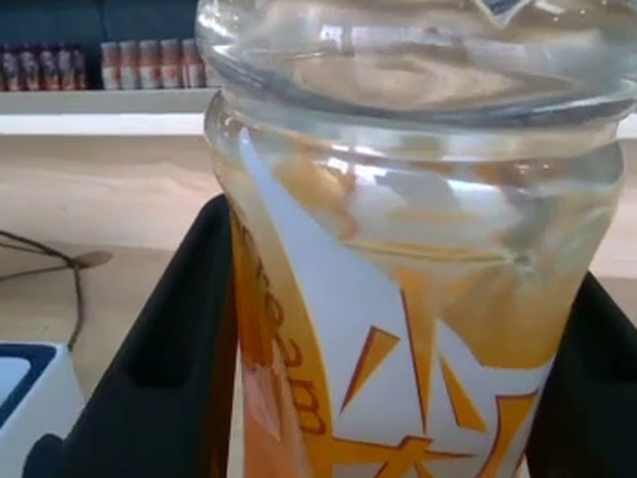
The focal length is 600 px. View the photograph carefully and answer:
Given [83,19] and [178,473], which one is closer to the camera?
[178,473]

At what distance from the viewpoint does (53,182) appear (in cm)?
70.8

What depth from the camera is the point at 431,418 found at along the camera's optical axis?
88mm

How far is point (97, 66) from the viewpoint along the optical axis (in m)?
2.164

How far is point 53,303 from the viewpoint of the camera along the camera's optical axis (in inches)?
23.62

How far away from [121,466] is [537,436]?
60 millimetres

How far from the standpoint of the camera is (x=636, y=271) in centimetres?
54.9

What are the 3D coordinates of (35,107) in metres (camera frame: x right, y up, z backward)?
(-0.283, 0.132, -0.600)

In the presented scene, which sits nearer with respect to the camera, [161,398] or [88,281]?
[161,398]

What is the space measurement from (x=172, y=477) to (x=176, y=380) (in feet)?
0.058

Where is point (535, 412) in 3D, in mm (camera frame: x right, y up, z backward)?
(32, -26, -89)

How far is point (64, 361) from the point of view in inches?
15.10

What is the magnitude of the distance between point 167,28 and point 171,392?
2234 millimetres

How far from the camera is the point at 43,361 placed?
1.229ft

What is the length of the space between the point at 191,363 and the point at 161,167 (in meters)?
0.605

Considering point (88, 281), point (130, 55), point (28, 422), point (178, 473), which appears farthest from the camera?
point (130, 55)

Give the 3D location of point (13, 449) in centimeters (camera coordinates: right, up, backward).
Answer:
(-16.7, -11.6, -33.2)

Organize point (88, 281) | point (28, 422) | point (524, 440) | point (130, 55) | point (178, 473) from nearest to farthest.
point (178, 473) < point (524, 440) < point (28, 422) < point (88, 281) < point (130, 55)

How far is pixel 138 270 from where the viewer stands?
65.8 cm

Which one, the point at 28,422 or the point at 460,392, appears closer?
the point at 460,392

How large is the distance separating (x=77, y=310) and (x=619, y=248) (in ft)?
1.680

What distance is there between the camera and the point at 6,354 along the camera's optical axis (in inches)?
15.21
